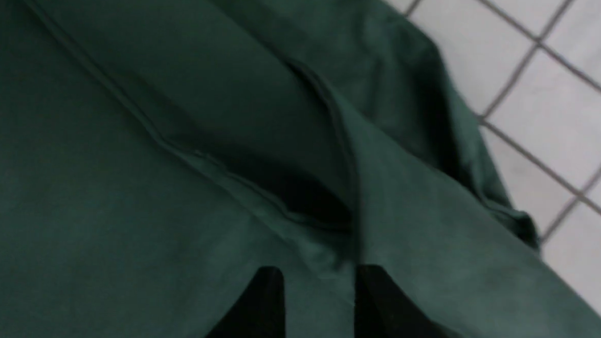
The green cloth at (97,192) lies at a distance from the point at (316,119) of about 4.2 in.
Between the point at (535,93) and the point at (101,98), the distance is 8.5 in.
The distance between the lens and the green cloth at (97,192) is 8.5 in.
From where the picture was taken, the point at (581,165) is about 9.5 in away.
